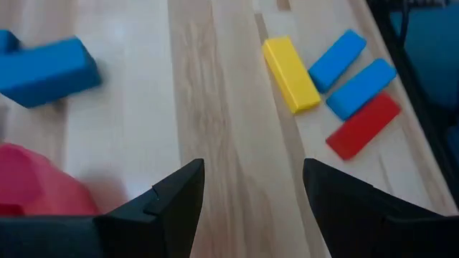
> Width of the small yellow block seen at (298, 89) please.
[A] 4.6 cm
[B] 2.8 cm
B
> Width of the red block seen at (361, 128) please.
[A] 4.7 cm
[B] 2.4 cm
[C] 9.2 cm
B
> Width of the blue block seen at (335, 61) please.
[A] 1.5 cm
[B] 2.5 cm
B
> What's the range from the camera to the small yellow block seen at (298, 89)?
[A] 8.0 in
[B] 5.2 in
A
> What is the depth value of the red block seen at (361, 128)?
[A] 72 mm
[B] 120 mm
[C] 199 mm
C
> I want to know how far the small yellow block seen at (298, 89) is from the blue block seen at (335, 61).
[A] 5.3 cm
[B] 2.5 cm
A
